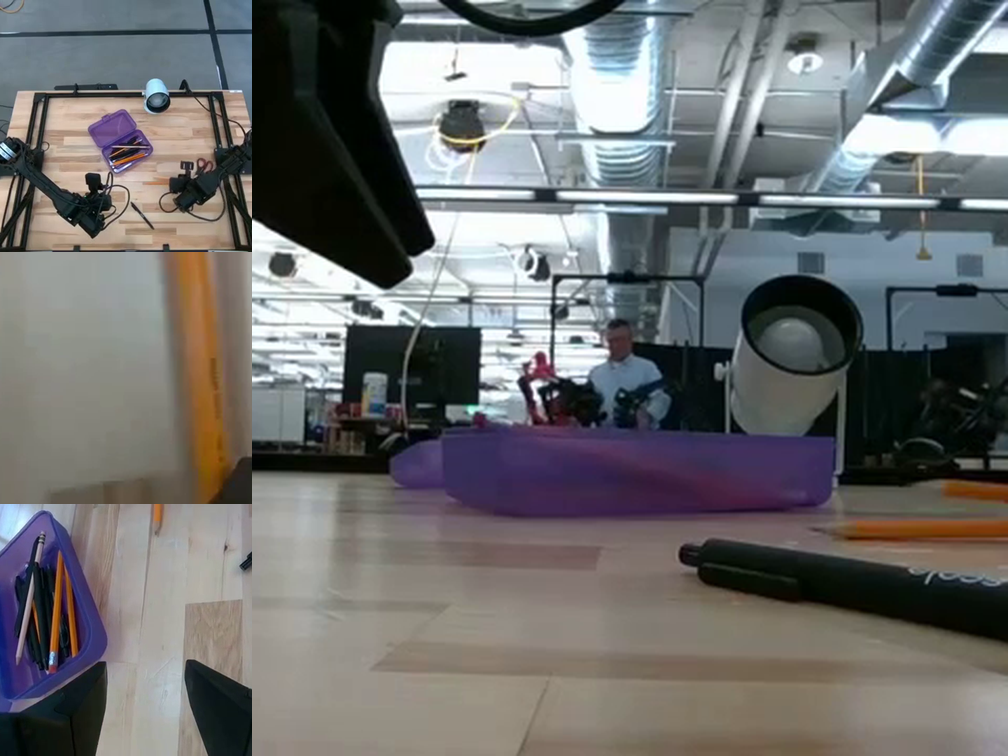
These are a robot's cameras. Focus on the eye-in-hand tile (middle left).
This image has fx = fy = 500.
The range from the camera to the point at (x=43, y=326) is 106 mm.
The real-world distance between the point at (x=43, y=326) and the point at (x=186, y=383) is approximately 32 mm.
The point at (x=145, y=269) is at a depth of 109 mm.
